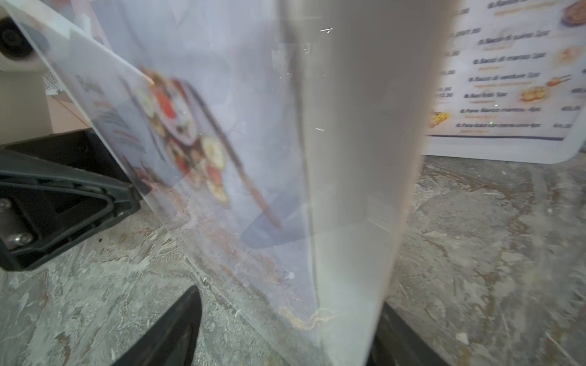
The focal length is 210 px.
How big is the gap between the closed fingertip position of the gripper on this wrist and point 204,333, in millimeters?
131

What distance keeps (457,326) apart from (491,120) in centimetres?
15.8

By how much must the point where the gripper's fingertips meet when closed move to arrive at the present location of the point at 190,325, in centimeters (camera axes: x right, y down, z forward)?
(-3.9, 0.7, -0.8)

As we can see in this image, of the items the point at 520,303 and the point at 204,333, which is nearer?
the point at 520,303

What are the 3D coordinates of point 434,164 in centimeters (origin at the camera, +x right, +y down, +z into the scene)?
(15.0, -1.4, 20.0)

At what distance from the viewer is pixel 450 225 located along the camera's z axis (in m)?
0.165

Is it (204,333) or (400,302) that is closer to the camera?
(400,302)

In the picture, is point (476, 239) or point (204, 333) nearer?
point (476, 239)

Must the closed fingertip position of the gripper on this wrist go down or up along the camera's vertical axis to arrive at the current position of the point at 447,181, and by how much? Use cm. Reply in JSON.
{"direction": "up", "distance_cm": 5.0}

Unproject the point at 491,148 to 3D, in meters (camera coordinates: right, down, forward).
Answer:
(0.193, -0.027, 0.186)

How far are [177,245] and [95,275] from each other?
4.89 inches

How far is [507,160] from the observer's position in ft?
0.590

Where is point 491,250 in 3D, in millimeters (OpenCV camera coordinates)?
(152, 47, 148)

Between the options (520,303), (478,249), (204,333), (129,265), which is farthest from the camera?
(129,265)

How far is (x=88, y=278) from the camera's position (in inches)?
10.58

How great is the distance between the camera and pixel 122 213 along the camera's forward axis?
0.443ft

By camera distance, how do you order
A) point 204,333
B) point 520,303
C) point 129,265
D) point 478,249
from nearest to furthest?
point 520,303 < point 478,249 < point 204,333 < point 129,265

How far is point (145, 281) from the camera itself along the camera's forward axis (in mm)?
235

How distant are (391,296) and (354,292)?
0.026m

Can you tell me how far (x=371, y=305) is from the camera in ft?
0.248

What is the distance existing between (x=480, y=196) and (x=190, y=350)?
228 millimetres

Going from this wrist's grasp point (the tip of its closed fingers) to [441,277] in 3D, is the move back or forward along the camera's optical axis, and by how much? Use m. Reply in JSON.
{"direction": "forward", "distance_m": 0.053}

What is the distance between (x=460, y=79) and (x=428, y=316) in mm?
177

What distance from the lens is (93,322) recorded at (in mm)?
225

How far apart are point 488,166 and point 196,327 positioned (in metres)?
0.252

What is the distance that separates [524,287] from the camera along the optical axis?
0.131 m

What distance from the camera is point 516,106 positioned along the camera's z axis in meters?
0.164
